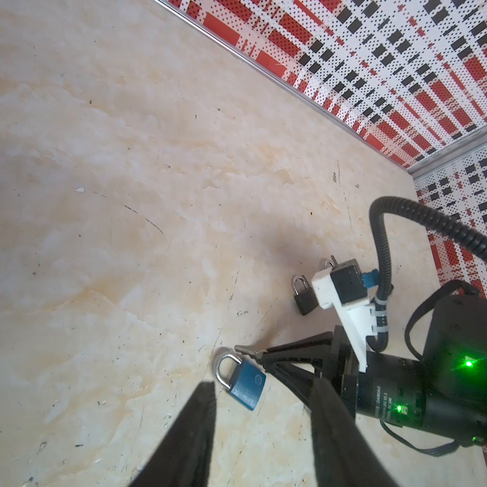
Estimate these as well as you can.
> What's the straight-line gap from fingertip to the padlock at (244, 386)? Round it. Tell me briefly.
0.22 m from the fingertips.
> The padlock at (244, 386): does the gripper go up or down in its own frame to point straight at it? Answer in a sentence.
You'd move down.
